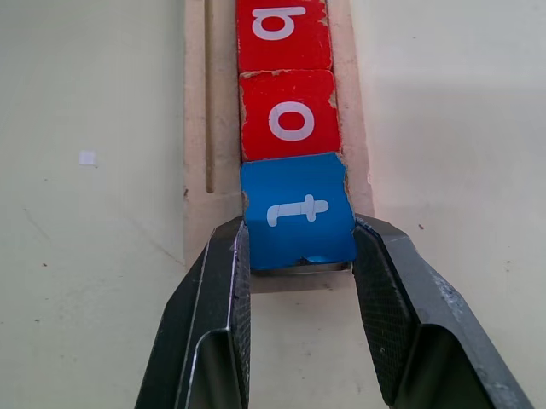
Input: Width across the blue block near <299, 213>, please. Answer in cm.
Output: My estimate is 2.9 centimeters.
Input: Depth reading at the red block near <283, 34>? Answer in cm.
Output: 11.0 centimeters or so.
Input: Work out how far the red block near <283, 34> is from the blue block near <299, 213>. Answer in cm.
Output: roughly 6.1 centimeters
